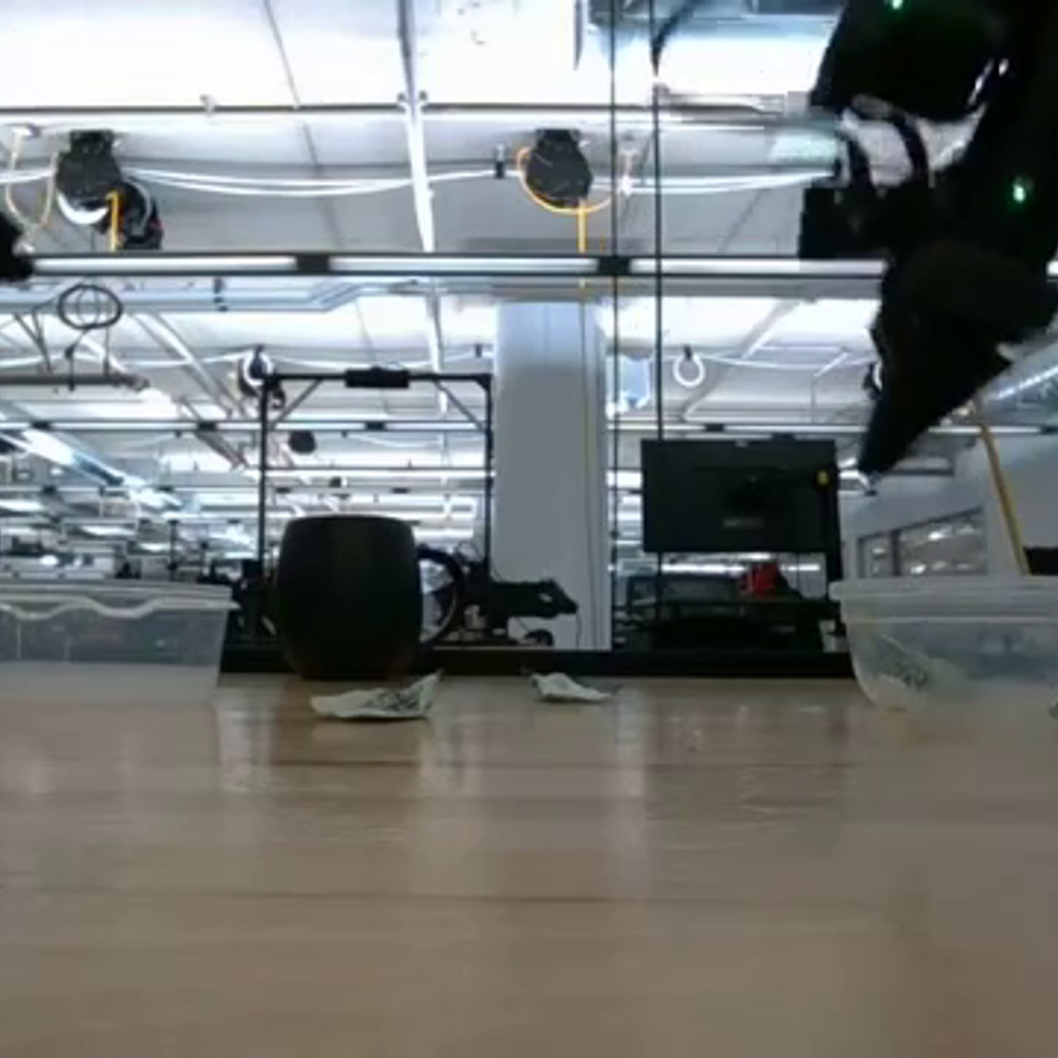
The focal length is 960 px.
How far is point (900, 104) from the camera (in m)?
0.43
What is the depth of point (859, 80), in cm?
43.4
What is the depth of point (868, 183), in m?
0.42
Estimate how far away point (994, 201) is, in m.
0.41
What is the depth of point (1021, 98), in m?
0.41
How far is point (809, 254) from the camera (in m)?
0.48
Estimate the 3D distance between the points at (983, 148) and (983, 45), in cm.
4.3
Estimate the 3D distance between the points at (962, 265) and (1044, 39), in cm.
12.8
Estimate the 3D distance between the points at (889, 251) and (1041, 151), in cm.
7.1
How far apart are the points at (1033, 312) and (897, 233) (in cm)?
9.4
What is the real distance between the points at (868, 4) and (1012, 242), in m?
0.12
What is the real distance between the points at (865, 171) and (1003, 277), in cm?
8.9
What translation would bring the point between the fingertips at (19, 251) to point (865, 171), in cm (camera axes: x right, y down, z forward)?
35.6, -4.1, 2.3
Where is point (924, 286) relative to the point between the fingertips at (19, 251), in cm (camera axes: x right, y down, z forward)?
35.8, 2.1, -2.6
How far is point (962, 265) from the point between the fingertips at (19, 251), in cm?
37.1
